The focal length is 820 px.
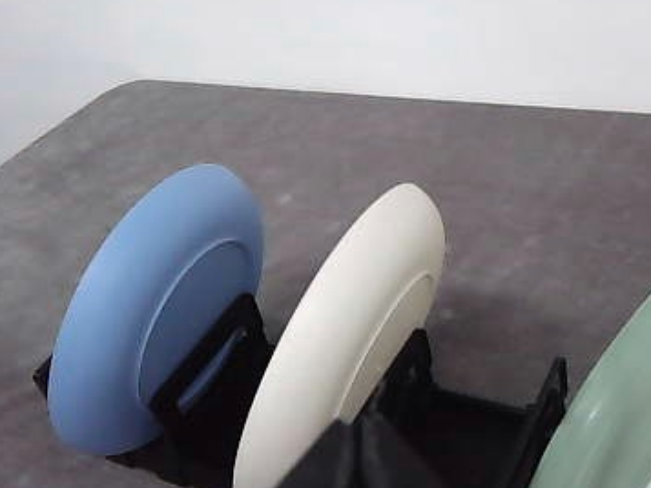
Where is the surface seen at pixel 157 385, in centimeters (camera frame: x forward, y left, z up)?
(50.4, 10.2, -8.6)

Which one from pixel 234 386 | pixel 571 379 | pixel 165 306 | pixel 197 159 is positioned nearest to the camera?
pixel 165 306

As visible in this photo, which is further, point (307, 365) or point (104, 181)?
point (104, 181)

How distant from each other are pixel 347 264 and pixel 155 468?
0.26 m

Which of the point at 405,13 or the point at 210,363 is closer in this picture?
the point at 210,363

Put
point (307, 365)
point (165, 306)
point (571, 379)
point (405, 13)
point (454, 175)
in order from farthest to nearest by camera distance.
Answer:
point (405, 13) > point (454, 175) > point (571, 379) > point (165, 306) > point (307, 365)

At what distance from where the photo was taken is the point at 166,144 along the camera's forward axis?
95.7 centimetres

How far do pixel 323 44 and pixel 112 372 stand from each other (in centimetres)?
55.0

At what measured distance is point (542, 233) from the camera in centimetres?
65.1

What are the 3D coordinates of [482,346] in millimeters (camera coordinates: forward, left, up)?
(571, -110, -72)

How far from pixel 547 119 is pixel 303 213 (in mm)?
251

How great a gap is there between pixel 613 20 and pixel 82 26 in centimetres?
71.8

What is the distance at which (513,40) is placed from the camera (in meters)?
0.78

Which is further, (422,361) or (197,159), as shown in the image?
(197,159)

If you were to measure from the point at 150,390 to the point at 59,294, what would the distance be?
11.95 inches

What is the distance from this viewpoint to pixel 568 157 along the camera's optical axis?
724mm

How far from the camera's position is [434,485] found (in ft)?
0.33

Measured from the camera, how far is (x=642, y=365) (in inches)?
17.34

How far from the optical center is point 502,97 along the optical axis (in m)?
0.83

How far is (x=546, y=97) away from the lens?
2.617 ft

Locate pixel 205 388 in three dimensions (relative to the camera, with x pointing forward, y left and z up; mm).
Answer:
(552, 80, -97)

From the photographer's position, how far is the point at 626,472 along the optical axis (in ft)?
1.32

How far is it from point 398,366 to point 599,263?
20.6cm
